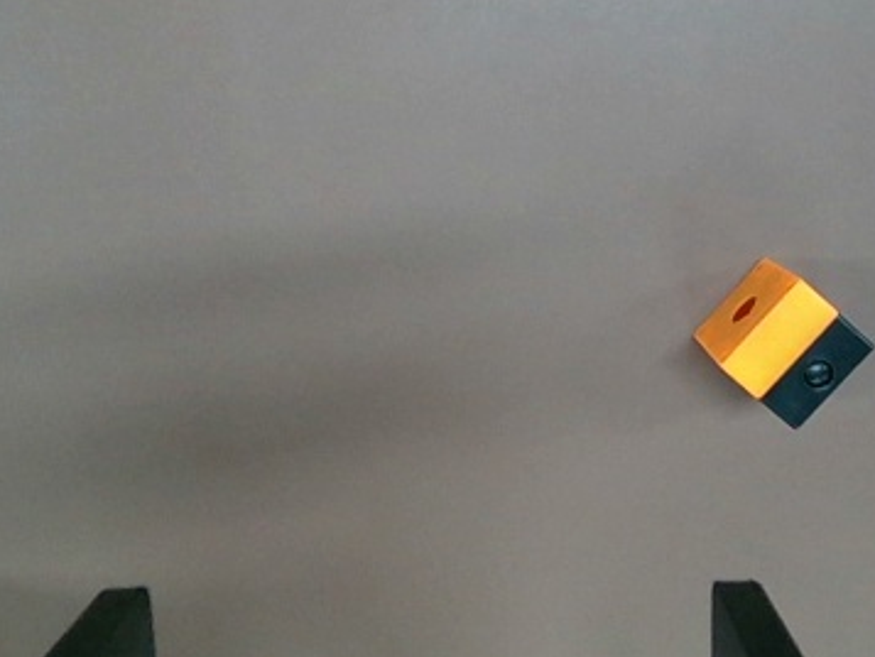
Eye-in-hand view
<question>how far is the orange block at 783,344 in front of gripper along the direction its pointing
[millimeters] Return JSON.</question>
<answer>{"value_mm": 400}</answer>
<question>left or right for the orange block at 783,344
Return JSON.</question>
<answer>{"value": "right"}</answer>
